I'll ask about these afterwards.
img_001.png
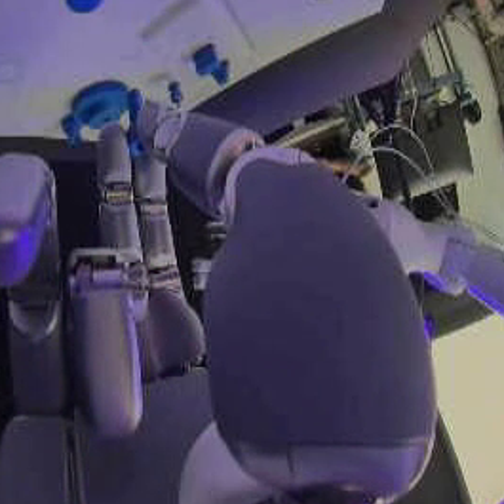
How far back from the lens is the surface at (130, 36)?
14.7 centimeters

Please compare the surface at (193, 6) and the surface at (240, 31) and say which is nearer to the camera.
the surface at (193, 6)

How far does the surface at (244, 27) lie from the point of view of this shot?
19.4 centimeters

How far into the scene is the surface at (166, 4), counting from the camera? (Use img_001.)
13.5 centimeters

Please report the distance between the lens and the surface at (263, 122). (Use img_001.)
55.0 centimeters

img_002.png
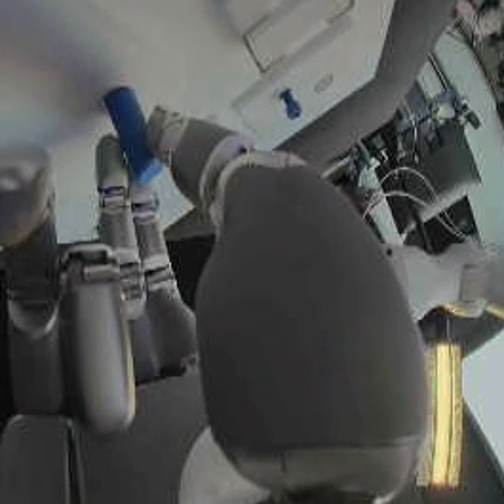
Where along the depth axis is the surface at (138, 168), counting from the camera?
10.1 centimeters

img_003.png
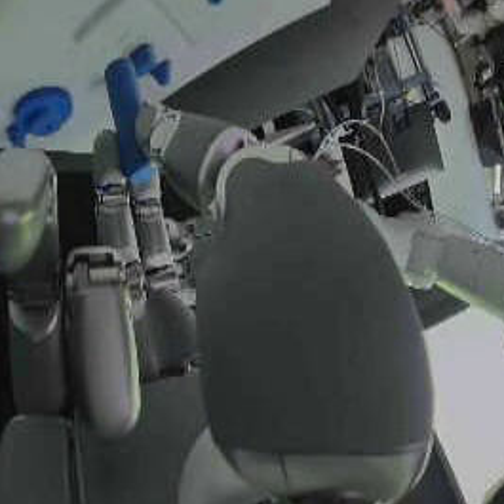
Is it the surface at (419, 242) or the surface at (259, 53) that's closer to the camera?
the surface at (259, 53)

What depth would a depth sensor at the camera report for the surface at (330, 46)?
36.5 centimeters

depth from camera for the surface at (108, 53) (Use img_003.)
17.0 centimeters

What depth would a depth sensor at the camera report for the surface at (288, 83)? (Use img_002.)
19.0 centimeters

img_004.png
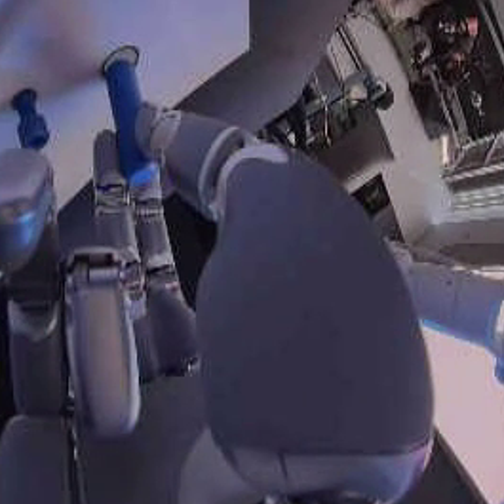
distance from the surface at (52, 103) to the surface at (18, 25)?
4.7 centimeters

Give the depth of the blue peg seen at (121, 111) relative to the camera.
9.4 centimeters

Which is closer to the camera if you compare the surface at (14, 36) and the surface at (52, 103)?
the surface at (14, 36)

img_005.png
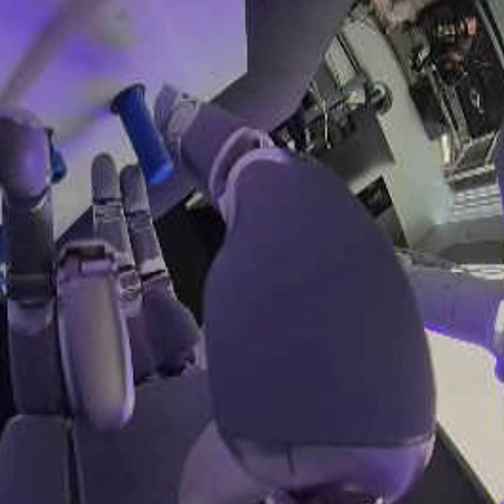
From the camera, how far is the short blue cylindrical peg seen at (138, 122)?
11.1 centimeters

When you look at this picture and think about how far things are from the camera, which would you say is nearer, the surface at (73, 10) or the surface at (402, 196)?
the surface at (73, 10)

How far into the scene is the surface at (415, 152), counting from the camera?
254.9 centimeters

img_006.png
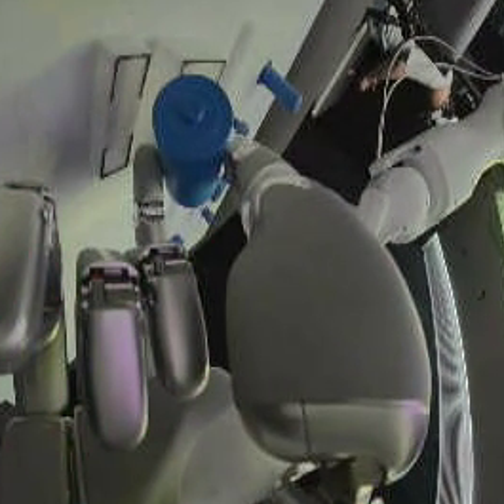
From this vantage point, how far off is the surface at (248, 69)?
19.7 centimeters

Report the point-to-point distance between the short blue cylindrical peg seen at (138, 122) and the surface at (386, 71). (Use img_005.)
312.3 centimeters

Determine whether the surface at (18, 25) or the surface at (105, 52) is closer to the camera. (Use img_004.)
the surface at (18, 25)

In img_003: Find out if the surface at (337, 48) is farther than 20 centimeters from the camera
yes

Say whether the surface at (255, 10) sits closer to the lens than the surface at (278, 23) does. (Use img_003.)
yes

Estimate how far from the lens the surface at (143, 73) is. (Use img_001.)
20.0 centimeters

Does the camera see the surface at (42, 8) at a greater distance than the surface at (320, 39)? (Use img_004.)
no

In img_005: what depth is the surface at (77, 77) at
7.9 centimeters

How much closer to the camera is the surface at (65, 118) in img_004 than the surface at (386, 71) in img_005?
224.9 centimeters

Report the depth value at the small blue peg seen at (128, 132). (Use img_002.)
9.9 centimeters

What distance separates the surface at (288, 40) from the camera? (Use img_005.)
21.1 centimeters

